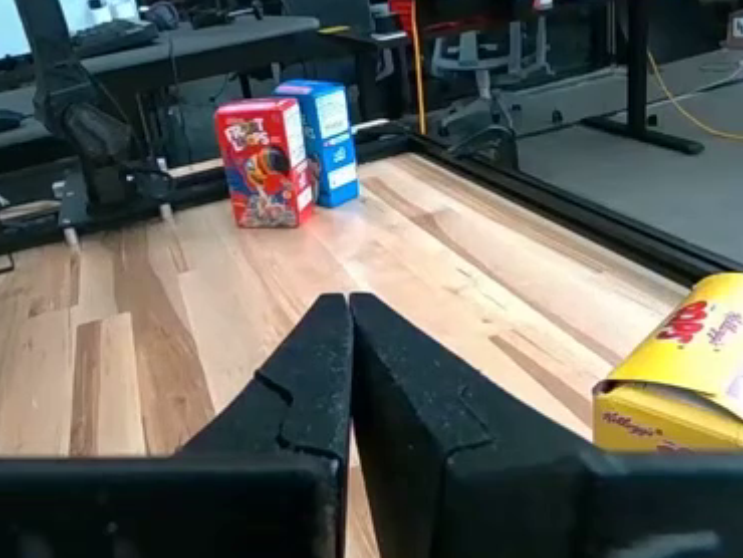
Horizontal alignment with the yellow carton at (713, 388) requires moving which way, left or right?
The yellow carton at (713, 388)? right.
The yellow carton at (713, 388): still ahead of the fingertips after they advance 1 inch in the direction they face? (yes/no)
yes
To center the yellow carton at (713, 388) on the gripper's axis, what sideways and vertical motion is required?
Shift 98 mm to the right and 46 mm down.
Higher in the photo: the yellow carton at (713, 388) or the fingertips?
The fingertips are higher in the photo.
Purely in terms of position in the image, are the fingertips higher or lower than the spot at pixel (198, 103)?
The fingertips are lower in the image.
